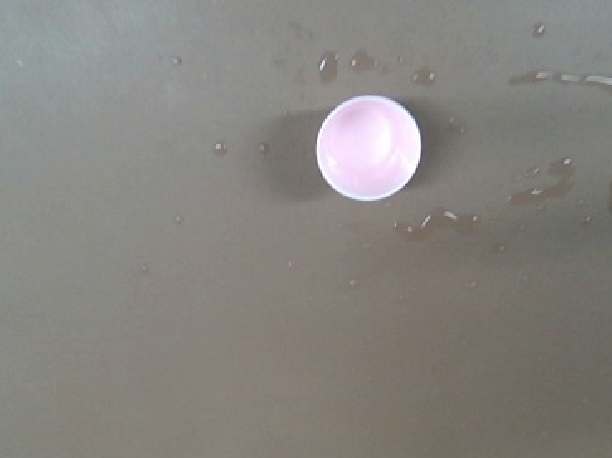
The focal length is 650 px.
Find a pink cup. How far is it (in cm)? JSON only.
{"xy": [370, 136], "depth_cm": 48.7}
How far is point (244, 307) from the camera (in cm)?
60.6
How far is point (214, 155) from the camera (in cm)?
56.2
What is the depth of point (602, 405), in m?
0.637
